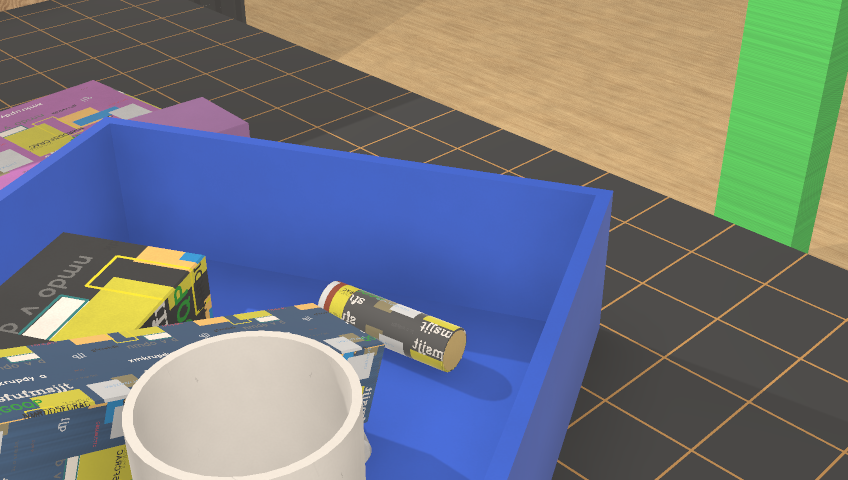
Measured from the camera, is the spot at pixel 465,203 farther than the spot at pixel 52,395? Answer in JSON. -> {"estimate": true}
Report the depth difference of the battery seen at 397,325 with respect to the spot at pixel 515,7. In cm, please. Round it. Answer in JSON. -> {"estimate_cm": -271}
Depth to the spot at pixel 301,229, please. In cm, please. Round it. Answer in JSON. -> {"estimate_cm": 52}
